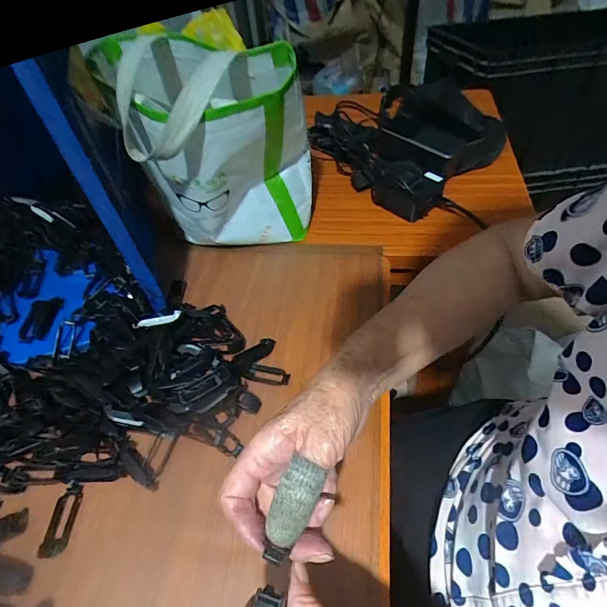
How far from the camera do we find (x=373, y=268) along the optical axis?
52.8cm

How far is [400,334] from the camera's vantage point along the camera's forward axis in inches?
12.24

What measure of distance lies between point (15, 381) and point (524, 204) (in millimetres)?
713

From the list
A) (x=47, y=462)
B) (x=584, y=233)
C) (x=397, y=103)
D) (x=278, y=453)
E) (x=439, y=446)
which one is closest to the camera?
(x=278, y=453)

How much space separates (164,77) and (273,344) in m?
0.336

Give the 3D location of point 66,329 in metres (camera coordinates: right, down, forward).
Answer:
(-0.281, 0.031, 0.469)

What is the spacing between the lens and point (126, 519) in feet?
1.163

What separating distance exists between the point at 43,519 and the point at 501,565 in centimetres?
39.3

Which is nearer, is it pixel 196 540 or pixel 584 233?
pixel 584 233

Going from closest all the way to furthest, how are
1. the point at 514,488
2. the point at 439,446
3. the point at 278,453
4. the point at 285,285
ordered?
1. the point at 278,453
2. the point at 514,488
3. the point at 285,285
4. the point at 439,446

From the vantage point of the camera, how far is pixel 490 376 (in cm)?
77.3

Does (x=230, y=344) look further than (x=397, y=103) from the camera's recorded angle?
No

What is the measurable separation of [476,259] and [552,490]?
180mm

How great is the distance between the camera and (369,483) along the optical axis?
35.5 cm

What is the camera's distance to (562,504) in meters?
0.267

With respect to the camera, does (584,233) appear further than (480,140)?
No

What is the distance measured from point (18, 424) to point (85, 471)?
3.85 inches

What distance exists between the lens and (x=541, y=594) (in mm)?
268

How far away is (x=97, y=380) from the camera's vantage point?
0.414 m

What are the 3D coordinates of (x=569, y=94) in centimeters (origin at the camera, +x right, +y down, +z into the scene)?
(68.8, -54.1, 102.4)

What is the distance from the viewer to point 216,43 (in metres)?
0.816

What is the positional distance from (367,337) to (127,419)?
261 mm

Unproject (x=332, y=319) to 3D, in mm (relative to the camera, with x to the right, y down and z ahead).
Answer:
(35, 20, 476)
